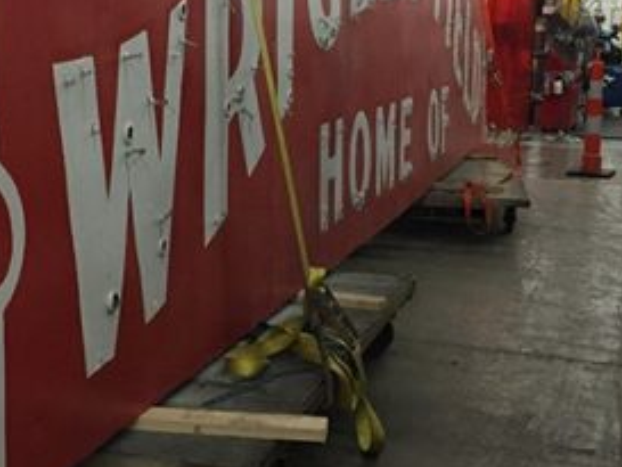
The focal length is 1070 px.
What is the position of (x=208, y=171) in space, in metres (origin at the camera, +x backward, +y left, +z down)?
(-3.20, 0.31, -0.19)

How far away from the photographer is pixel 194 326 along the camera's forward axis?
324 cm

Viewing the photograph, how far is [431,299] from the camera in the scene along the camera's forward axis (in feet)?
19.4

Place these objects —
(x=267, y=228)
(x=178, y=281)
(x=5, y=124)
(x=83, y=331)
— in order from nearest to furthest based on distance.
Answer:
1. (x=5, y=124)
2. (x=83, y=331)
3. (x=178, y=281)
4. (x=267, y=228)

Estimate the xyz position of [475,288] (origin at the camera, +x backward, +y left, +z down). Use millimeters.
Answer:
(-6179, -933, 310)

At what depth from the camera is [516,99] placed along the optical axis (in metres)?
12.4

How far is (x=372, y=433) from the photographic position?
3.66 m

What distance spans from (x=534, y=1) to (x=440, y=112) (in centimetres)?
509

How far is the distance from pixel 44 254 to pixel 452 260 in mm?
4787

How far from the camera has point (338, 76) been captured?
15.0 feet

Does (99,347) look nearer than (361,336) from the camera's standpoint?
Yes

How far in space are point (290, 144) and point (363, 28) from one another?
116 cm

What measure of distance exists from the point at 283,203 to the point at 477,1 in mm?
4724

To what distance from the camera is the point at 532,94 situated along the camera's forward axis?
42.4 ft

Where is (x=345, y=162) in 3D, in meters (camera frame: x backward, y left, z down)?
(-4.80, -0.15, -0.32)

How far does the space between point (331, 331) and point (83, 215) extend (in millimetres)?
1395

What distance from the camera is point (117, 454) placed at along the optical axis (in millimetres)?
2750

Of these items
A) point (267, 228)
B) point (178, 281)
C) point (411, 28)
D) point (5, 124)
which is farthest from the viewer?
point (411, 28)

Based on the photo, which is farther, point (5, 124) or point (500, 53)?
point (500, 53)

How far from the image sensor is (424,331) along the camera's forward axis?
531cm

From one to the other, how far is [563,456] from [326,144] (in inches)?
61.4

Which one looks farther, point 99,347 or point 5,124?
point 99,347

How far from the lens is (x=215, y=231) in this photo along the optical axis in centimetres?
332
